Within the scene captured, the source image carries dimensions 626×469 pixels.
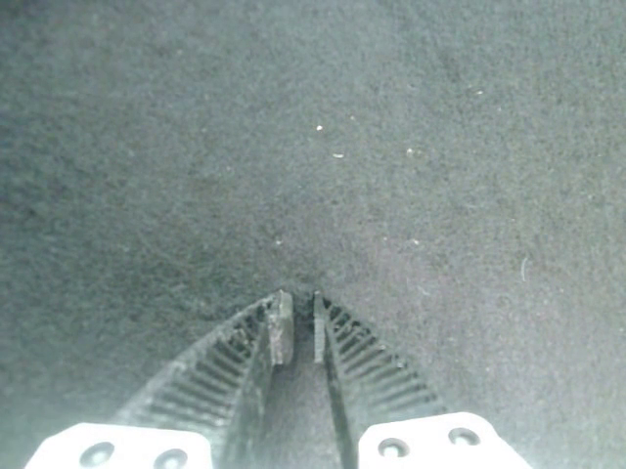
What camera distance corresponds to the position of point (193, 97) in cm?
13.2

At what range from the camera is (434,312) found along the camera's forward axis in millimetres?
140

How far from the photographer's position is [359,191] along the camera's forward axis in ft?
0.459

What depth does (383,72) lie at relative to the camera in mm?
141

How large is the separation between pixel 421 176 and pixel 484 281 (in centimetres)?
3.9

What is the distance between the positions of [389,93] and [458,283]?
65 millimetres

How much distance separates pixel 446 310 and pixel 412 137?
56 millimetres

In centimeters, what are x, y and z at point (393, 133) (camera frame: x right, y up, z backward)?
(2.2, 3.3, -14.2)

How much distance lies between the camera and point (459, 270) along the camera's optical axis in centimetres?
13.9

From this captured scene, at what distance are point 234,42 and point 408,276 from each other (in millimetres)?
88

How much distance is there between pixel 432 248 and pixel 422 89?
0.052 meters

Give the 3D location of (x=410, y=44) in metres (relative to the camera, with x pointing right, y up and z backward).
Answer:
(0.027, 0.062, -0.143)

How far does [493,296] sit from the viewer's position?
0.141 metres

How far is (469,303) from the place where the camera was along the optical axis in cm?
14.0

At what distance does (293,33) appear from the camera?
135mm

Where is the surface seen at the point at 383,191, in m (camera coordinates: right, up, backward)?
(0.018, 0.014, -0.140)

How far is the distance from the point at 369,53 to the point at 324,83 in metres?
0.017

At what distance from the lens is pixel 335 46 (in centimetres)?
13.8
